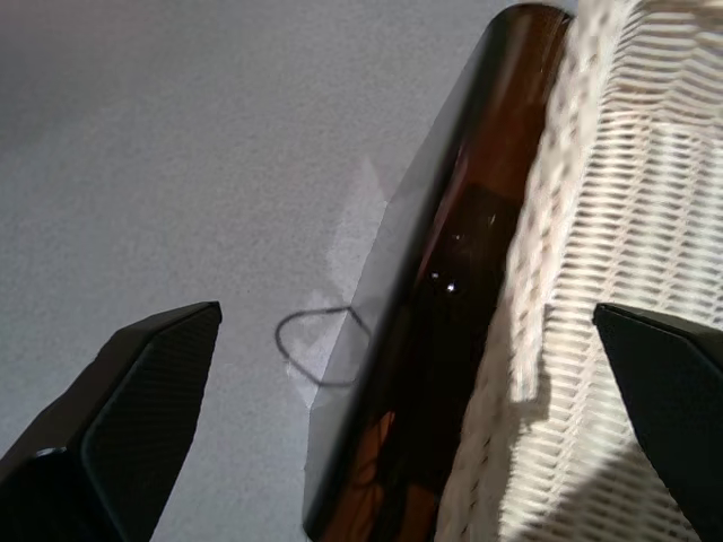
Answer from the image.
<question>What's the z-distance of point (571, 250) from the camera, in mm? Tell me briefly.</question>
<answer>204 mm.</answer>
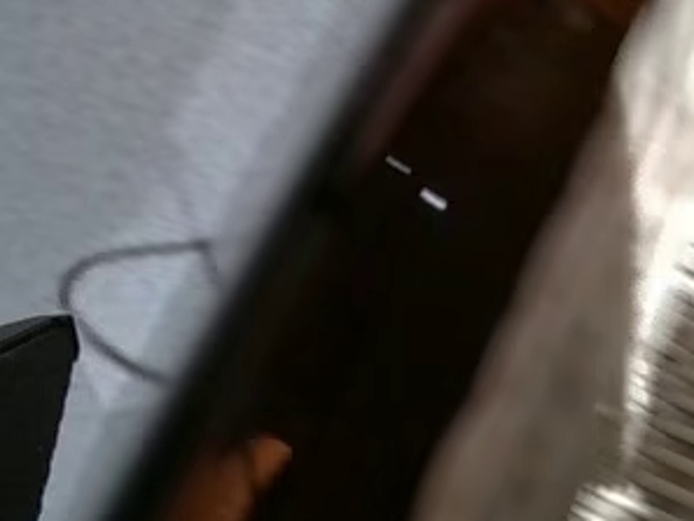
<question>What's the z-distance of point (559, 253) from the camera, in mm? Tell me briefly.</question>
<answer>112 mm.</answer>
